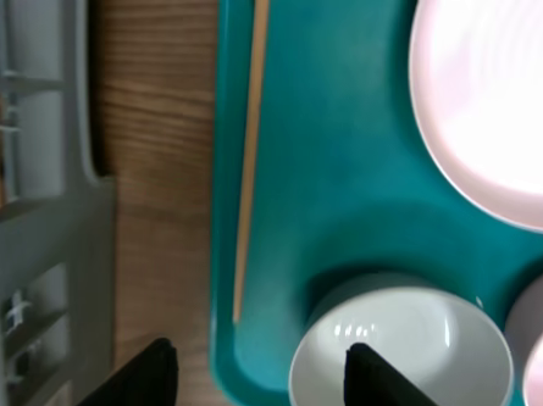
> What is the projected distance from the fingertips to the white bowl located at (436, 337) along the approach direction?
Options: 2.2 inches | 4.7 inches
4.7 inches
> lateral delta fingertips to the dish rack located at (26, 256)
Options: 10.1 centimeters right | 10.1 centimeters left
10.1 centimeters left
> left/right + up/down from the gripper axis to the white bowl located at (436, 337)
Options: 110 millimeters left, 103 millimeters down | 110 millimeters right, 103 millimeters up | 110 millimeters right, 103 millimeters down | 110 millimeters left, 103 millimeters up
110 millimeters right, 103 millimeters down
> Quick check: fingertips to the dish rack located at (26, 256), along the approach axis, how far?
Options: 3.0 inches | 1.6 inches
3.0 inches
